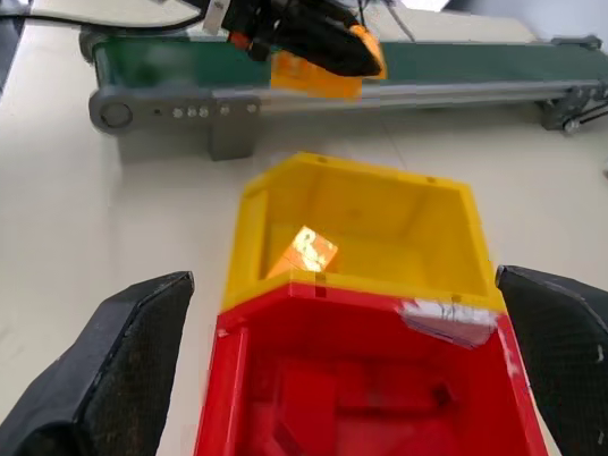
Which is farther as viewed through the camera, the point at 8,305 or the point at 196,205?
the point at 196,205

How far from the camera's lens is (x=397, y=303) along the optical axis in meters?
0.257

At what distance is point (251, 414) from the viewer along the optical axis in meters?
0.260

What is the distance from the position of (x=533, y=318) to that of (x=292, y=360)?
20.9 centimetres

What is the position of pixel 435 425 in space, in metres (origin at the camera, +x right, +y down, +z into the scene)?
(0.084, 0.127, 0.281)

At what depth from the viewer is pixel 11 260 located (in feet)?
1.017

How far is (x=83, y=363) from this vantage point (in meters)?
0.063

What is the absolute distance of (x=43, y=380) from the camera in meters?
0.061

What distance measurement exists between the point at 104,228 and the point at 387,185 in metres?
0.224

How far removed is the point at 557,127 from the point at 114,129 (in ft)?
1.877

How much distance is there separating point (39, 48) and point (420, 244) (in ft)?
1.446

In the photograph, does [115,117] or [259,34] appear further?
[115,117]

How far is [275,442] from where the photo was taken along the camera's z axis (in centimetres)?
25.2

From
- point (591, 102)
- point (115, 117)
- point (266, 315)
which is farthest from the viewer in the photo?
point (591, 102)

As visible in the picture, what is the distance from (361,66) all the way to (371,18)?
0.492 metres

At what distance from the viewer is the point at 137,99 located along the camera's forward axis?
34.1 centimetres

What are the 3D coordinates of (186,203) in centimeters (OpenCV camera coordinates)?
(-9.9, -2.1, 37.6)

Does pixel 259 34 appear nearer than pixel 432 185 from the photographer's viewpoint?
Yes

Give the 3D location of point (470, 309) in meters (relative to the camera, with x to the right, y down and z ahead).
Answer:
(0.100, 0.049, 0.268)

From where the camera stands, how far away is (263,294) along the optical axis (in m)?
0.256

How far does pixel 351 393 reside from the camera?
0.900 ft

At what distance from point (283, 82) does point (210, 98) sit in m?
0.083

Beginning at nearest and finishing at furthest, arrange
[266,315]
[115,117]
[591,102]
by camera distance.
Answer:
[266,315], [115,117], [591,102]
